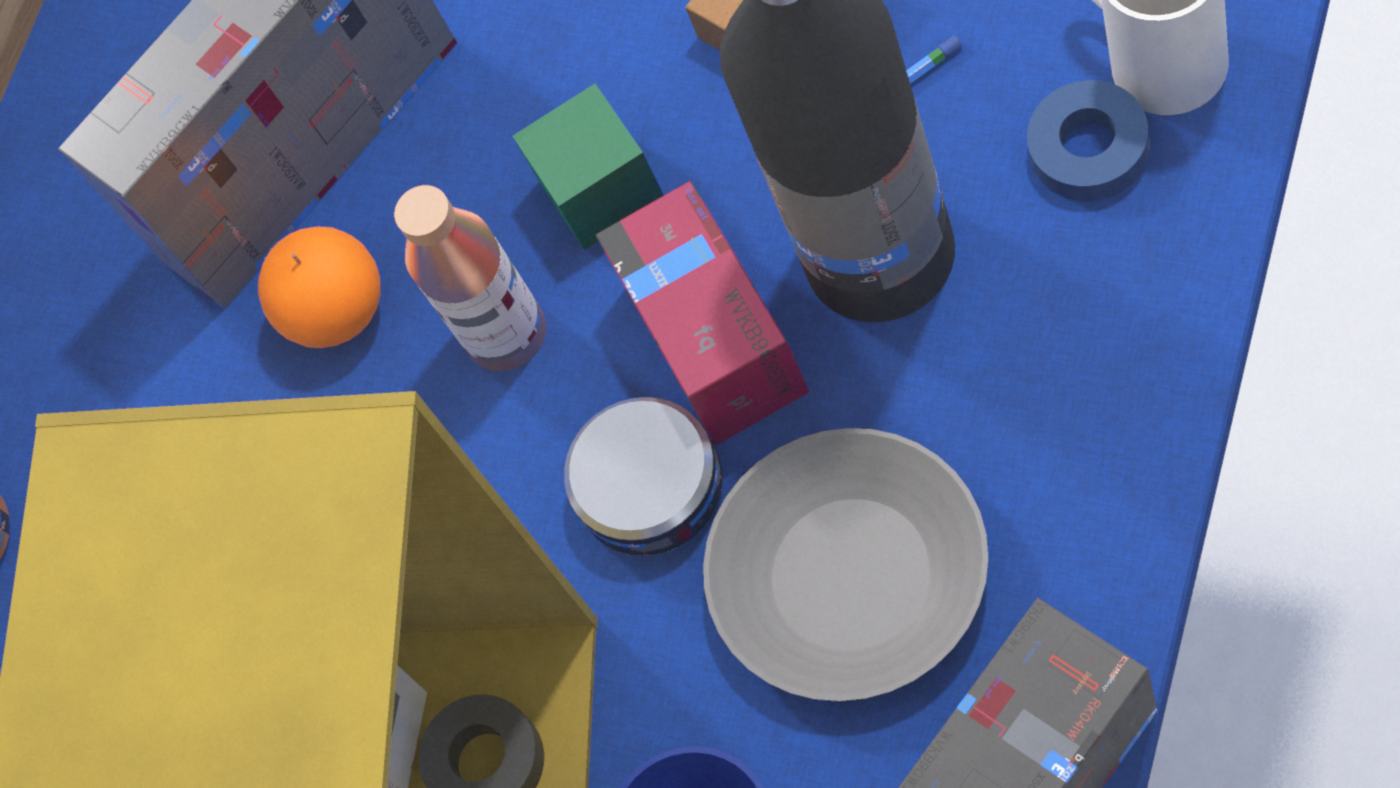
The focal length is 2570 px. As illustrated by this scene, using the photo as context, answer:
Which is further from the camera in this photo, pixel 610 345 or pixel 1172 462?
pixel 610 345

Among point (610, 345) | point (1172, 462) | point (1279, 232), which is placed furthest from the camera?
point (1279, 232)

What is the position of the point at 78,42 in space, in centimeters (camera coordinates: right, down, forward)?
(-40.4, -22.8, 167.0)

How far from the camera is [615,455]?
4.688 feet

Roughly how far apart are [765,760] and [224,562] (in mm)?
367

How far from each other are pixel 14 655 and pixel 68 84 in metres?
0.619

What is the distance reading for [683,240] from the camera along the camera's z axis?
1.432 m

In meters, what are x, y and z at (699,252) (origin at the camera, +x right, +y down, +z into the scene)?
(0.000, -0.079, 1.427)

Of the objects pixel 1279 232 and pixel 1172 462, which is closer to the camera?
pixel 1172 462

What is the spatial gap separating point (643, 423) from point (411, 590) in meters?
0.162

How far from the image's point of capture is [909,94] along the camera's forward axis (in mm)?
1311

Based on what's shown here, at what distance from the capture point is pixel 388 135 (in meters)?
1.589

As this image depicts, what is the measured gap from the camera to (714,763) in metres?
1.284

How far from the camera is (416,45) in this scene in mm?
1571

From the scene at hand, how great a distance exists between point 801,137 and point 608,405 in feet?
0.887

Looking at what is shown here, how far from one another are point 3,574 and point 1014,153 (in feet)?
2.117

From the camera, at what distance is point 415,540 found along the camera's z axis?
1305mm

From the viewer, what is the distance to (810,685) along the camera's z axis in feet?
4.481

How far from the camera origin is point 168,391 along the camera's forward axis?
155.0 cm

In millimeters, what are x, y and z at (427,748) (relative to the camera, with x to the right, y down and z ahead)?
(-148, 192, 1395)

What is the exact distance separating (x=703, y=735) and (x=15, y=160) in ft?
1.994

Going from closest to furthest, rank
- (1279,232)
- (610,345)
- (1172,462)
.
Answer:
(1172,462) < (610,345) < (1279,232)
